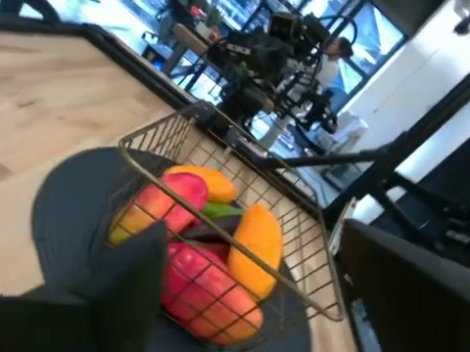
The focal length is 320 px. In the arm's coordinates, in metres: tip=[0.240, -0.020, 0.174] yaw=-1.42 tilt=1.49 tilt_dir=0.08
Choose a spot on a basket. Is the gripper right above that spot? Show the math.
Basket: pixel (203, 196)
Spot straight below the gripper: below the image
Offset right in the image ≈ 0.043 m
Offset up in the image ≈ 0.221 m
Image right, in the arm's axes = (cos(yaw), sin(yaw)) = (cos(-1.42), sin(-1.42)) = (0.150, -0.989)
Image up, in the arm's axes = (-sin(yaw), cos(yaw)) = (0.989, 0.150)
Move = offset right × image right + offset up × image up = 0.043 × (0.150, -0.989) + 0.221 × (0.989, 0.150) = (0.225, -0.009) m
Goal = tip + move = (0.240, -0.020) + (0.225, -0.009) = (0.465, -0.029) m
Distance to move = √(0.225² + (-0.009)²) = 0.225 m
Lined up (within 0.02 m)? 0.225 ≥ 0.02, so no
